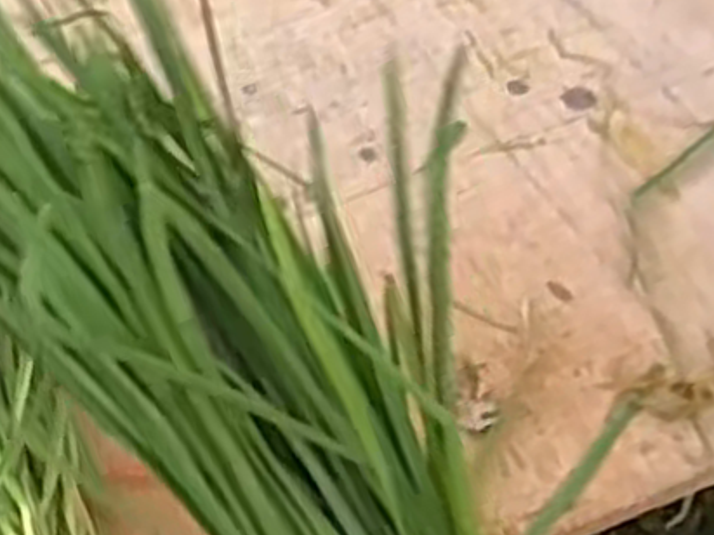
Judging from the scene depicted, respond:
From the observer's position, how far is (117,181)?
36.7 centimetres

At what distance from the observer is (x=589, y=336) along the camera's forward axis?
61.5cm

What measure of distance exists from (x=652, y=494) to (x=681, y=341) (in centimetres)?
8.3

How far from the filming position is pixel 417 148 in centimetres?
69.9

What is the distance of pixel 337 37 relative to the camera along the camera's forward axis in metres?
0.750

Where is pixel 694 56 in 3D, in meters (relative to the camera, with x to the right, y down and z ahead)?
(0.177, -0.114, 0.741)

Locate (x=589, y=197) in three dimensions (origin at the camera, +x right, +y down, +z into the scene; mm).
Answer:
(112, -35, 672)

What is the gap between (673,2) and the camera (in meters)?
0.771

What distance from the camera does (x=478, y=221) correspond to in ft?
2.181

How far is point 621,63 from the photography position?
743 mm

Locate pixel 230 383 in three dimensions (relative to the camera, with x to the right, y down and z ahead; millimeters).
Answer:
(-37, 33, 364)

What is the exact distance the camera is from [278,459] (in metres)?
0.363

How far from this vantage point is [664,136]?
2.286ft

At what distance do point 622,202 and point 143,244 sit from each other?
1.172ft
